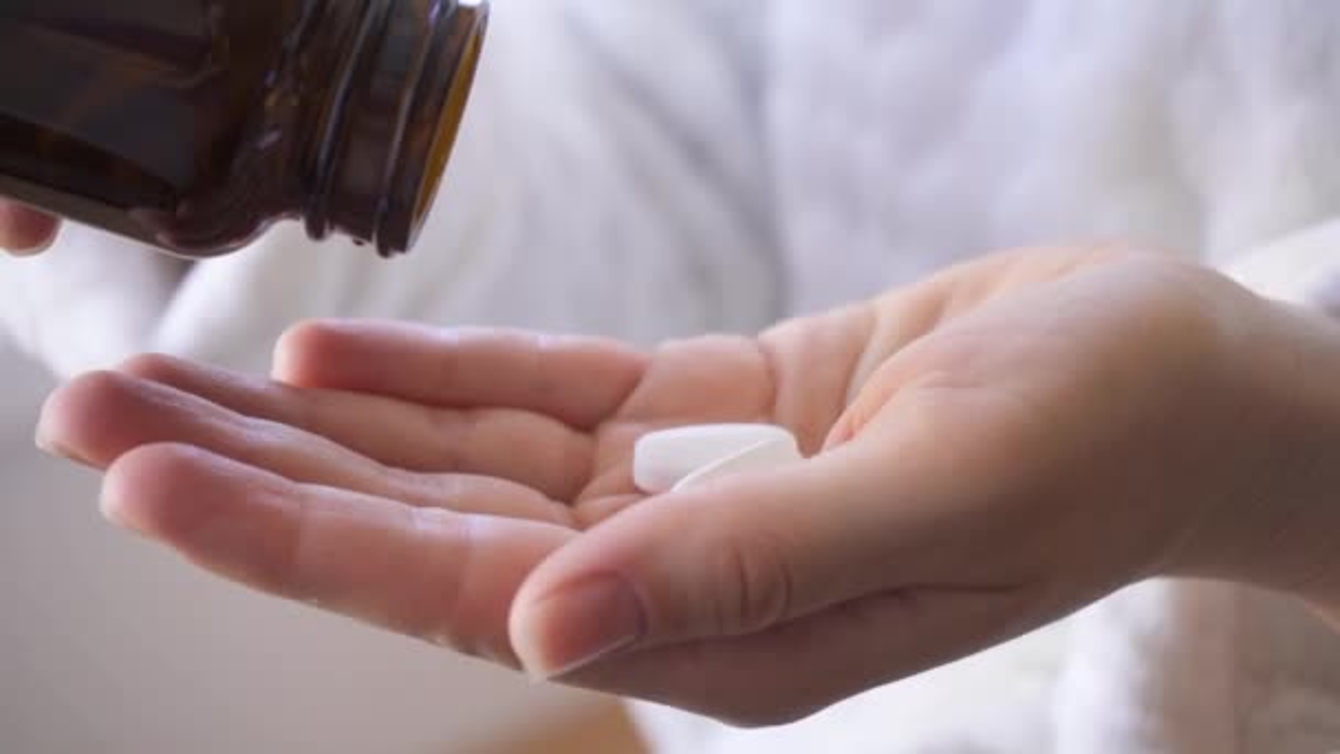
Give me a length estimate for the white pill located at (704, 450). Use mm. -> 21 mm
